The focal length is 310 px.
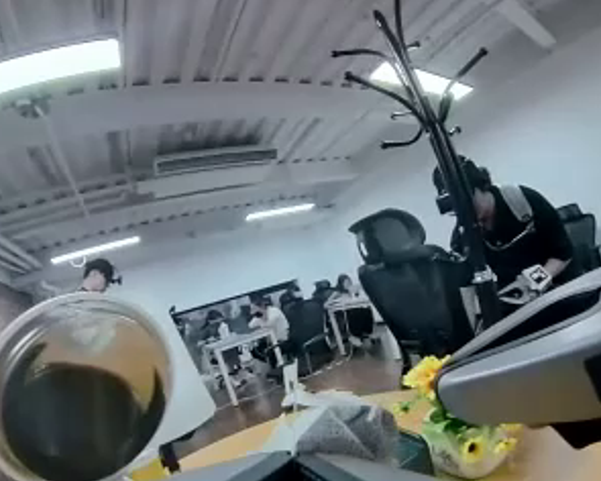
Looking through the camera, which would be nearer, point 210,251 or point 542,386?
point 542,386

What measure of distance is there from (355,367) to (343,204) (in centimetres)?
250.4

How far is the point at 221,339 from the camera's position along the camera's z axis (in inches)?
141.05

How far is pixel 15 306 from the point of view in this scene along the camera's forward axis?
299.4 cm

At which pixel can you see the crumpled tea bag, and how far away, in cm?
[341,435], 10.3 cm

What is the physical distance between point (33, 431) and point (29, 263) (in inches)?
182.73

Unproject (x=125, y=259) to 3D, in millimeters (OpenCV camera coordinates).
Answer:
(-2632, 220, 4243)

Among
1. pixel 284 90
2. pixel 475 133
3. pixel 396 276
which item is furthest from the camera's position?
pixel 475 133

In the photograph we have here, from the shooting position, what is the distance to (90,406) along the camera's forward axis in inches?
5.52

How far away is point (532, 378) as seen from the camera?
0.300 feet

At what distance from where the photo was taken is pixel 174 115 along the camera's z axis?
2316 mm

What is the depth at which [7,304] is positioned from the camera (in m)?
2.84

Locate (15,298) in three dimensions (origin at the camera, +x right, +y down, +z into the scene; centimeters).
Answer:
(-374.6, 59.9, 308.6)

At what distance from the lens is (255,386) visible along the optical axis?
146.63 inches

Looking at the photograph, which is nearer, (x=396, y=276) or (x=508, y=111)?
(x=396, y=276)

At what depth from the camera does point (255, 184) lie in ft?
13.70

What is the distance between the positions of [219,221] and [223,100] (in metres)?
2.48

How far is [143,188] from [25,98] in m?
1.89
